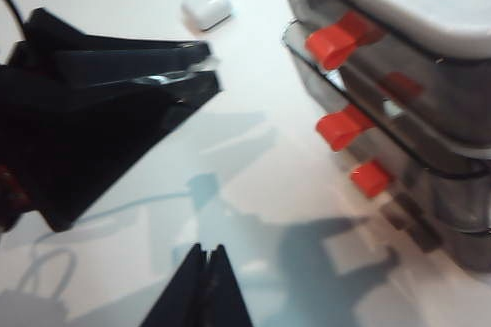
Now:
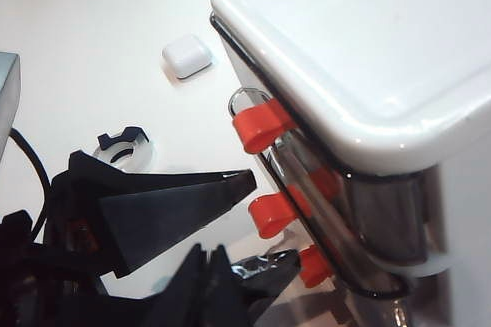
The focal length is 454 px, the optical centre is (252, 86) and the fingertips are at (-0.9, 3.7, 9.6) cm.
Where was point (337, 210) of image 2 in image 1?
[414, 110]
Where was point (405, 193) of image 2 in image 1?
out of view
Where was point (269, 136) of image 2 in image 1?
[342, 53]
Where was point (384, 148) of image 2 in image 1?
[480, 34]
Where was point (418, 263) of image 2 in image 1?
out of view
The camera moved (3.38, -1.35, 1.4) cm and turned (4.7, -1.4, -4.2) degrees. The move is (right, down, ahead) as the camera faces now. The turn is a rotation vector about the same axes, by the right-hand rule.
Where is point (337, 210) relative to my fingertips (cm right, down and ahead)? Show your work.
In image 1: (414, 110)
Lens distortion: small
With the camera's turn undone = (414, 110) rotated by (-4.7, 1.4, 4.2) degrees = (424, 160)
Disparity in x = 424 − 337 = 87 px
Pixels from centre = 424 − 252 = 172 px
Depth = (focal length × move right − pixels from centre × move ahead) / disparity = (454 × 3.38 − 172 × 1.4) / 87 = (1534.52 − 240.8) / 87 = 1293.72 / 87 = 14.9 cm
Right of the camera = (x − centre x) × depth / focal length = (337 − 252) × 14.9 / 454 = 2.8 cm
Down from the camera = (y − centre y) × depth / focal length = (210 − 86) × 14.9 / 454 = 4.1 cm
Offset = (right, down, depth) − fingertips = (2.8, 4.1, 14.9) − (-0.9, 3.7, 9.6) = (3.7, 0.4, 5.3) cm
Would closing now pinch that exact spot? no
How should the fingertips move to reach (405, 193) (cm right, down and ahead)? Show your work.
In image 1: out of view, so can't triangulate
Estimated depth ≈ 11.3 cm
Right of the camera = (x − centre x) × depth / focal length = (405 − 252) × 11.3 / 454 = 3.8 cm
Down from the camera = (y − centre y) × depth / focal length = (193 − 86) × 11.3 / 454 = 2.7 cm
Offset = (right, down, depth) − fingertips = (3.8, 2.7, 11.3) − (-0.9, 3.7, 9.6) = (4.7, -1.0, 1.7) cm
Would closing now pinch that exact spot? no
